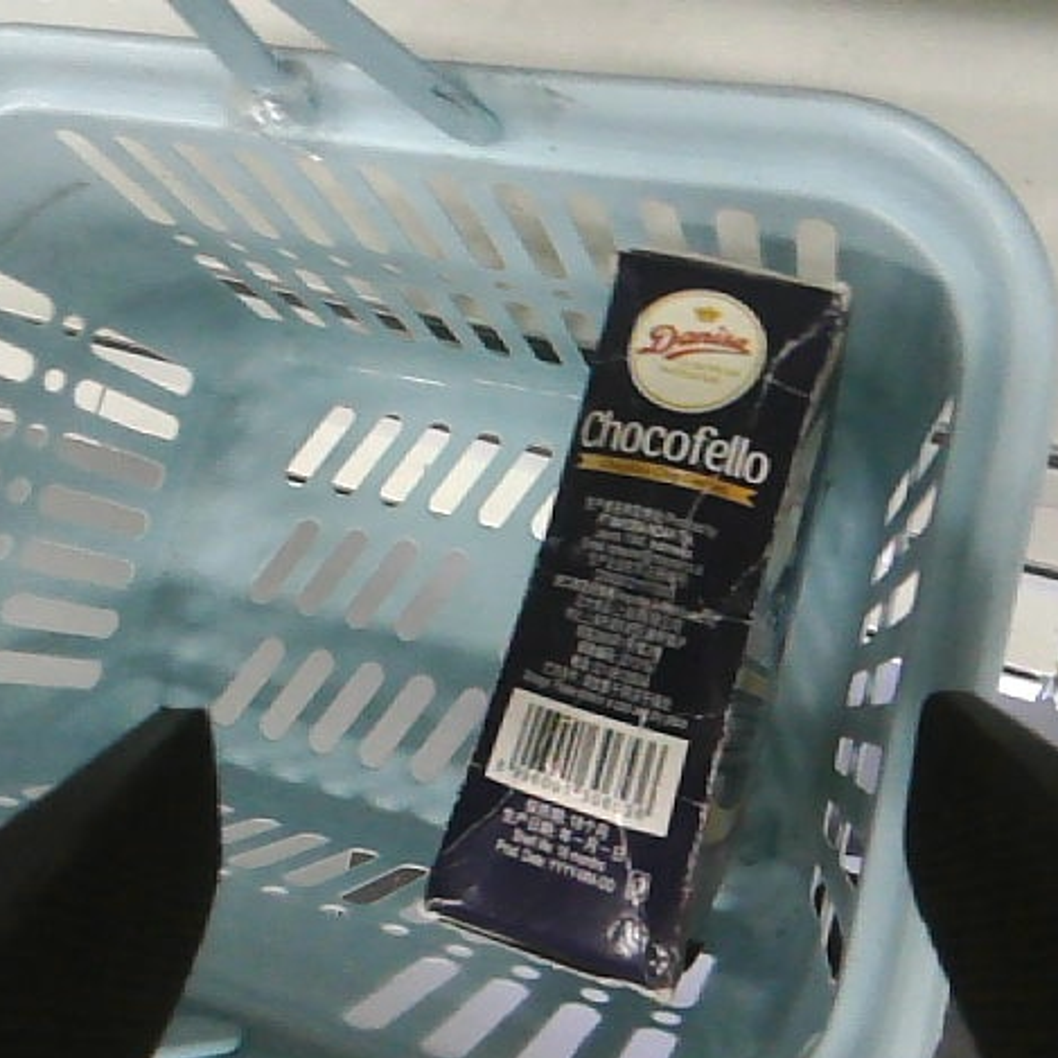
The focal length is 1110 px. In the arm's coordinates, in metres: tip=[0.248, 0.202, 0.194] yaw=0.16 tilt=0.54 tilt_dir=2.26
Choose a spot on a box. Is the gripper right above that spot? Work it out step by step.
Box: pixel (662, 607)
Going straight down, the gripper lands at: (653, 731)
Error right in the picture ≈ 0.001 m
Error up in the picture ≈ 0.020 m
Picture right, in the arm's axes = (cos(yaw), sin(yaw)) = (cos(0.16), sin(0.16)) = (0.987, 0.159)
Picture up, in the arm's axes = (-sin(yaw), cos(yaw)) = (-0.159, 0.987)
Move = error right × picture right + error up × picture up = 0.001 × (0.987, 0.159) + 0.020 × (-0.159, 0.987) = (-0.002, 0.020) m
Goal = tip + move = (0.248, 0.202) + (-0.002, 0.020) = (0.246, 0.222) m
Distance to move = √((-0.002)² + 0.020²) = 0.02010 m
Lined up (within 0.02 m)? 0.02010 ≥ 0.02, so no
